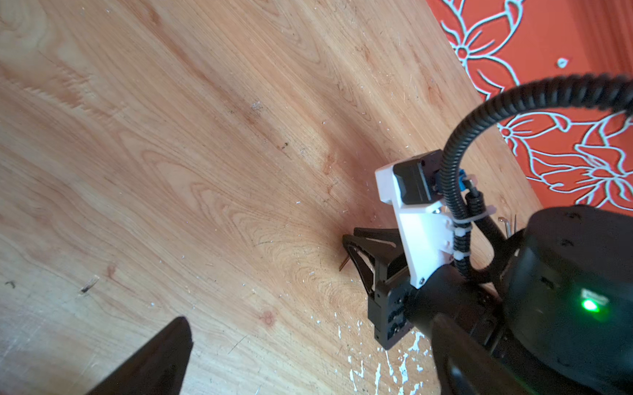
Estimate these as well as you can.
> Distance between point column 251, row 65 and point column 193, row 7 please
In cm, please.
They're about 6.9 cm apart.
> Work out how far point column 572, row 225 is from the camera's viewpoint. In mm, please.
It's 130 mm away.
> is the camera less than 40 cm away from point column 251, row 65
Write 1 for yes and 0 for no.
1
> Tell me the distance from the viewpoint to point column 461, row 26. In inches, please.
It's about 20.2 in away.
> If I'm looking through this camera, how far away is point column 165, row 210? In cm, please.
It's 19.6 cm away.
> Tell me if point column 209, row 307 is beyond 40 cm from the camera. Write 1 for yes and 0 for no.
0
